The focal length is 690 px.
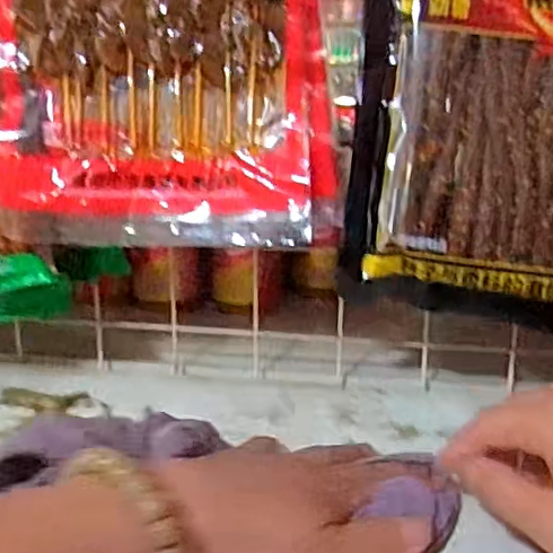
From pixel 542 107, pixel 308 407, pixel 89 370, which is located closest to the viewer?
pixel 542 107

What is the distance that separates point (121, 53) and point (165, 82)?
0.029 metres

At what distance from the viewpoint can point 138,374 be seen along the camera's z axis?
527mm

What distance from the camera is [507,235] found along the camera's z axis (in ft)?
1.250

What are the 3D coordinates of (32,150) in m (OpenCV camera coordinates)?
(-0.138, -0.071, 0.398)

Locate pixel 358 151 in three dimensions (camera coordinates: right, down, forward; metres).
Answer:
(0.048, -0.073, 0.398)

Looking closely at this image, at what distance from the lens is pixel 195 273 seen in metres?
0.646

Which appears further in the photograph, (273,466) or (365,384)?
(365,384)

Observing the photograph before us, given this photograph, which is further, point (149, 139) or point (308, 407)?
point (308, 407)

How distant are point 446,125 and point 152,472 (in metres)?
0.243

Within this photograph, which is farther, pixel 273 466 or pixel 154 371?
pixel 154 371

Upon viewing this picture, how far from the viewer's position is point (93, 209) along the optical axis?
0.403m

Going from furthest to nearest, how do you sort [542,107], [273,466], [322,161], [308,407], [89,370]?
[89,370], [308,407], [322,161], [542,107], [273,466]

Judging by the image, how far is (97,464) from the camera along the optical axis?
0.851ft

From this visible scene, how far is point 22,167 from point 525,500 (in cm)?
31.5

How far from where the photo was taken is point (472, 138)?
0.380m

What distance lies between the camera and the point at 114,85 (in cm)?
39.9

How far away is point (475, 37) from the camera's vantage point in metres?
0.374

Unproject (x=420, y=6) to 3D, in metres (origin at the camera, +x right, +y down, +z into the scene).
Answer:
(0.081, -0.152, 0.378)

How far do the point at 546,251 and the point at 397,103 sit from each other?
12.0cm

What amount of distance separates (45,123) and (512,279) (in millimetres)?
281

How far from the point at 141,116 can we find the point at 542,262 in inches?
9.66

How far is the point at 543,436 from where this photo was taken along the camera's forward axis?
277 mm
